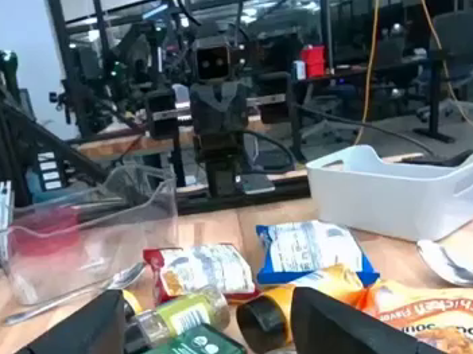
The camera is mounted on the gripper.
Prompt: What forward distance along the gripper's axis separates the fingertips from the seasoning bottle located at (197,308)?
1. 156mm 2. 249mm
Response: 2

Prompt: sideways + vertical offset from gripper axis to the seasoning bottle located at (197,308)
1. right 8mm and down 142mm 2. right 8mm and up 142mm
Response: 1

